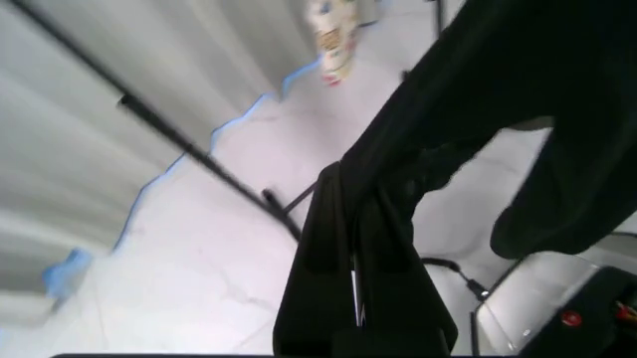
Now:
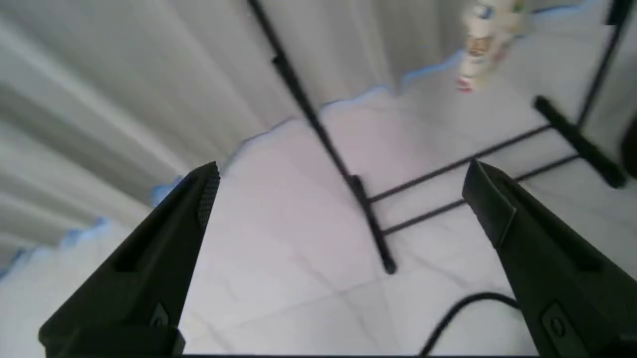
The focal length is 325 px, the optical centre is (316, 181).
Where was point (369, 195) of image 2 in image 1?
[283, 205]
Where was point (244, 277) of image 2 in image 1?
[180, 333]
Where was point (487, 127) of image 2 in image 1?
[369, 110]
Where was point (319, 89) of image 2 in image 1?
[204, 115]
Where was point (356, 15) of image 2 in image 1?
[216, 34]
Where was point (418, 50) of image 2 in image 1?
[289, 54]
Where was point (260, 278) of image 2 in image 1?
[198, 327]
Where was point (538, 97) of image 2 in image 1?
[404, 72]
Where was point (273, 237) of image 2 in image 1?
[199, 279]
